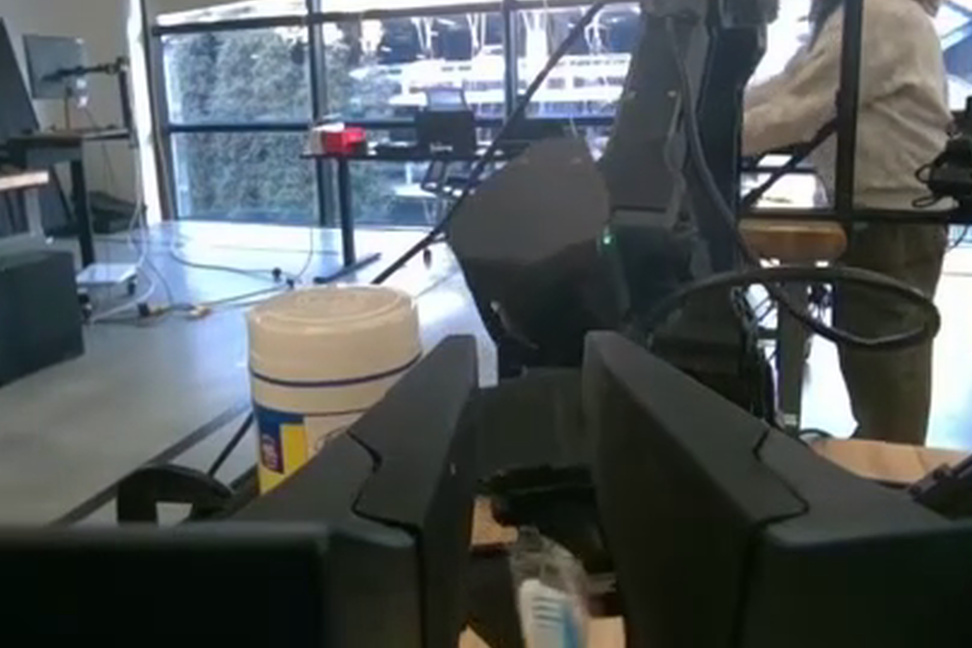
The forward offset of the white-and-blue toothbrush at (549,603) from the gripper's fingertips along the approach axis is 12 centimeters.
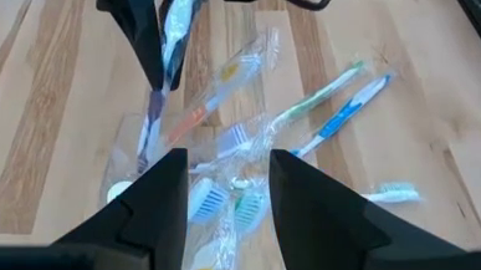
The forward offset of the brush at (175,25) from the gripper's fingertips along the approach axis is 15 centimeters.
